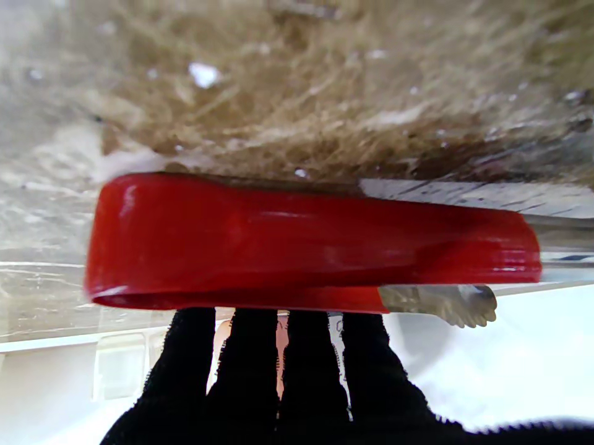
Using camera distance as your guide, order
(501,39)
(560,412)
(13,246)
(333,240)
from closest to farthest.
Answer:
(501,39) → (333,240) → (13,246) → (560,412)

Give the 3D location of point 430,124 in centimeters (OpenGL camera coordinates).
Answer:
(2.8, 2.0, -6.8)

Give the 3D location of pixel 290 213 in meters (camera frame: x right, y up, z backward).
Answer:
(-0.001, 0.002, -0.071)

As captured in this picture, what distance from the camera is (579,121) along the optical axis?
0.071 meters

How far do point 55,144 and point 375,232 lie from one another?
0.213 ft

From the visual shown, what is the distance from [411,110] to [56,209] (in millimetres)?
90

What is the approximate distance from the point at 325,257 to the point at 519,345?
52.0cm

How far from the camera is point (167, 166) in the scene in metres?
0.070

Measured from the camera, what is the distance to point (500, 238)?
0.082 meters

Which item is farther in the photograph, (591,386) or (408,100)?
(591,386)

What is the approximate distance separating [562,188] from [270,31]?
4.38 inches

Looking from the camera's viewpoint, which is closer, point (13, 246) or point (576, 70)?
point (576, 70)

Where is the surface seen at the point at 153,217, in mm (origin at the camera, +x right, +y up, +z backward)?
(-27, 1, -65)

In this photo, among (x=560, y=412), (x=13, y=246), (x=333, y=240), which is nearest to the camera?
(x=333, y=240)

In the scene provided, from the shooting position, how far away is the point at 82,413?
0.464m

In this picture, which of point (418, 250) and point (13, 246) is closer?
point (418, 250)

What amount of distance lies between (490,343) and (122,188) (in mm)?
531

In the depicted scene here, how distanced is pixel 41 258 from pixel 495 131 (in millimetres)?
154

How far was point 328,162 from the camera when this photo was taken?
7.7cm

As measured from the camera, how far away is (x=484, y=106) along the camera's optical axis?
0.064m

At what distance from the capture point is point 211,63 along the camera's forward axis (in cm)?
5.0

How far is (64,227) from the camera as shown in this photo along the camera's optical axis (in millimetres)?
103

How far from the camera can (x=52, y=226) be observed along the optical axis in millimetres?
101
